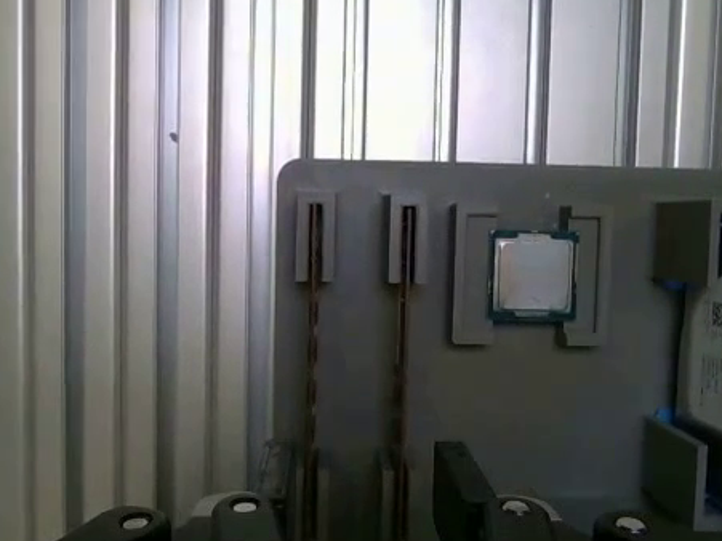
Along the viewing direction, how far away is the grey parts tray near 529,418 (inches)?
Roughly 10.9 inches.
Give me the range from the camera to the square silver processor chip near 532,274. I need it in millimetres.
It's 261 millimetres away.
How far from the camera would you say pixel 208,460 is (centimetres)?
Somewhere near 27.4 centimetres.
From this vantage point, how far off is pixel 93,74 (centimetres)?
I'd say 26.0 centimetres.
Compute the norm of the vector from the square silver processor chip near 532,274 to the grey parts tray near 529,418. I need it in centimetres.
Looks like 6.4 centimetres.
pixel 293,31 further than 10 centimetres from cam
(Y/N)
Y.
